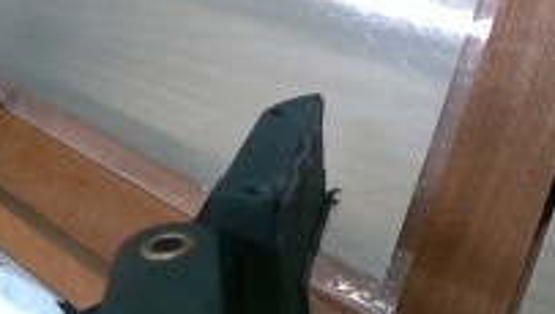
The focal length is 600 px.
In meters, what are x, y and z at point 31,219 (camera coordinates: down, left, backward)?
(0.014, 0.057, -0.158)

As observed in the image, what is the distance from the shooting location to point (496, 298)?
79mm

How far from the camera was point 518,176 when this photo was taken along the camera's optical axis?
0.263 feet

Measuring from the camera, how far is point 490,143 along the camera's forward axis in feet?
0.272

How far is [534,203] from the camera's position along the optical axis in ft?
0.258

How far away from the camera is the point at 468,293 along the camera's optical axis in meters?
0.081

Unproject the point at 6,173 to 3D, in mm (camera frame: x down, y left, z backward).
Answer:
(4, 68, -170)

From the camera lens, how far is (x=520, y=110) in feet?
0.267

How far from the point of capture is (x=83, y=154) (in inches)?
6.36

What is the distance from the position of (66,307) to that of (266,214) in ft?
0.240

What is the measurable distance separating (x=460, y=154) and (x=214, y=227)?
3.7cm

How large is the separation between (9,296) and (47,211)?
0.071 ft

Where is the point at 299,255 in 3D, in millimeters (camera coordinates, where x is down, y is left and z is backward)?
(13, -3, -80)

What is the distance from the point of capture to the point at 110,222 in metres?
0.146

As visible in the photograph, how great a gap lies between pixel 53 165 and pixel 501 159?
0.120 m

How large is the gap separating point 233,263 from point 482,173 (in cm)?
3.7

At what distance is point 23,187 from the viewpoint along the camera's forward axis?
0.542 feet

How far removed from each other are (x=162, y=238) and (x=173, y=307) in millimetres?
12
